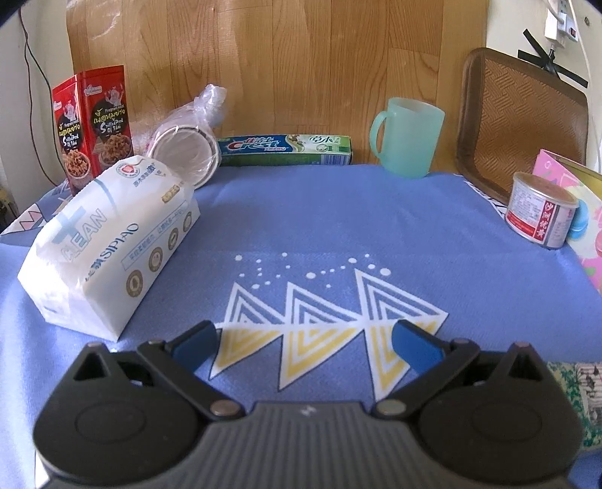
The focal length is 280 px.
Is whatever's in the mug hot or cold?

Can't tell from the photo.

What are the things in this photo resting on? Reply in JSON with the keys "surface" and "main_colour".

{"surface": "patterned tablecloth", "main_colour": "blue"}

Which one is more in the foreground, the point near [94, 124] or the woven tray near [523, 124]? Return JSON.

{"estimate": "point near [94, 124]"}

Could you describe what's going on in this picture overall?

A black gripper with two blue-tipped fingers reaches over a table covered by a blue cloth with white and yellow triangle patterns. Around the edges are a white plastic-wrapped pack, red packaging with pictures of food, a flat green and blue box, a teal mug, a brown woven tray and a small tin. A wooden panel stands behind them, and the middle of the table is clear.

